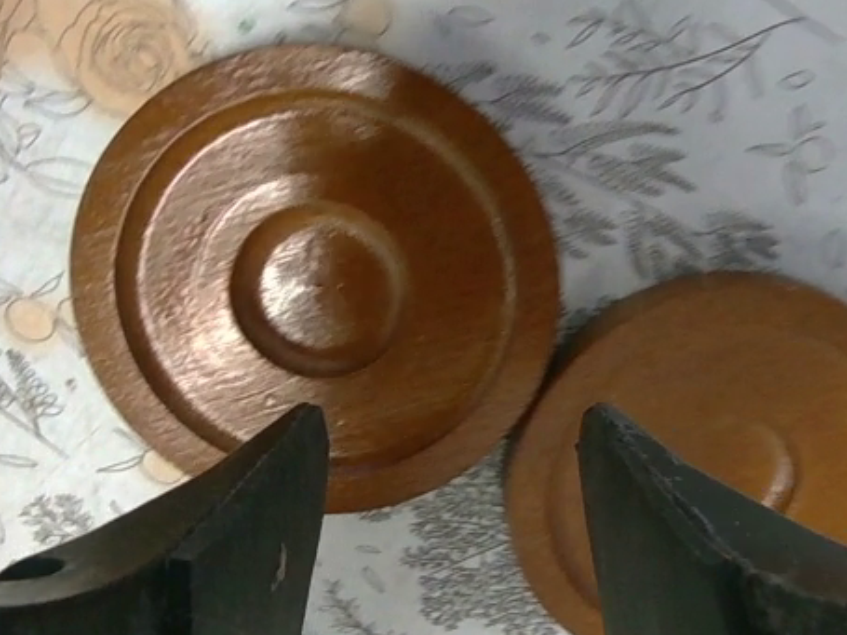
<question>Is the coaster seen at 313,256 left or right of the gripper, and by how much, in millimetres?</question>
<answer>Left: 32 millimeters.</answer>
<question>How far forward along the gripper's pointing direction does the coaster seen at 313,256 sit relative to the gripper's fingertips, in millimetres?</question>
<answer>47 millimeters.</answer>
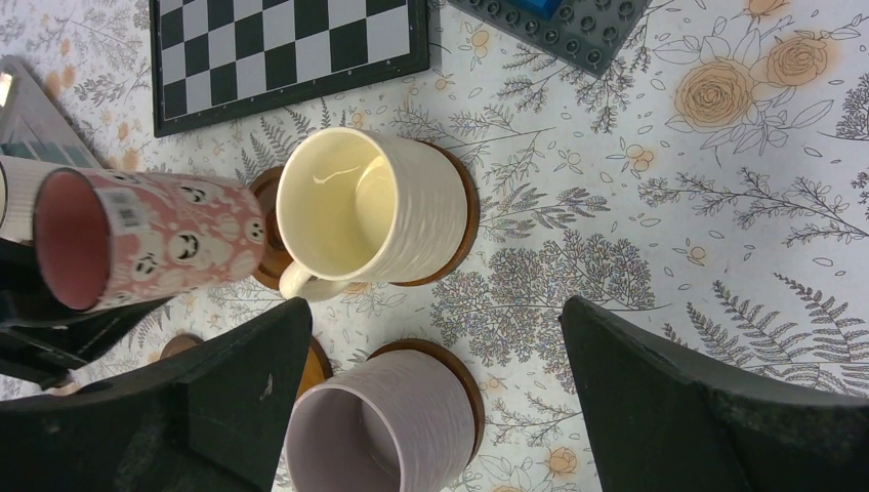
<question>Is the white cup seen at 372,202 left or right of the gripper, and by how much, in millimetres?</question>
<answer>Left: 49 millimeters.</answer>
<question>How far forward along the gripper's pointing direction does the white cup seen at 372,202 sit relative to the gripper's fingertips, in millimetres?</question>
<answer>158 millimeters.</answer>
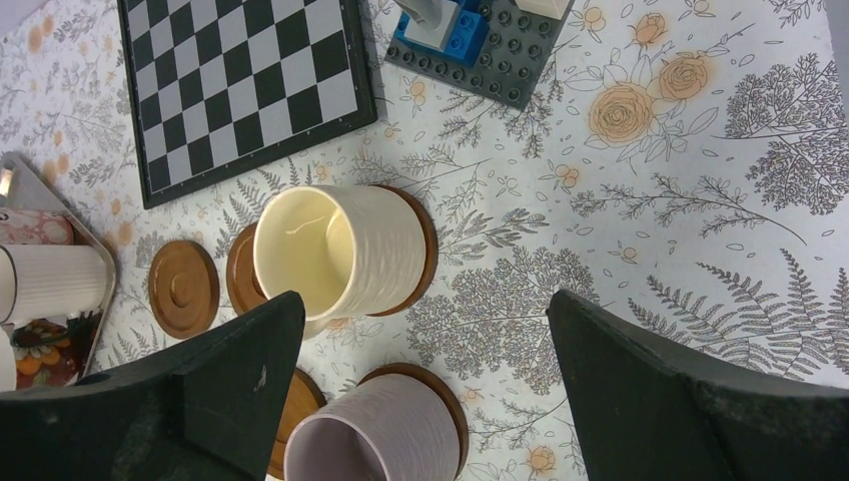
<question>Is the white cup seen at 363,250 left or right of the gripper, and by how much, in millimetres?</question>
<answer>Left: 40 millimeters.</answer>
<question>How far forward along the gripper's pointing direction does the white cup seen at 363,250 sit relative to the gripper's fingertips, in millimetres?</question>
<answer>89 millimeters.</answer>
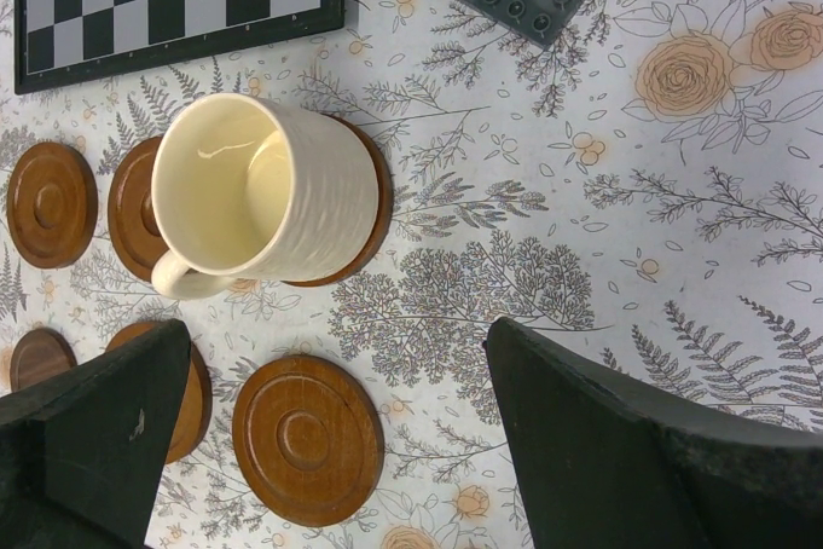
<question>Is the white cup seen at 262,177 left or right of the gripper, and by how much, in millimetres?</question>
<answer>Left: 49 millimeters.</answer>
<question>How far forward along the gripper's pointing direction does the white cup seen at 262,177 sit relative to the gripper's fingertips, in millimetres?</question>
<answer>172 millimeters.</answer>
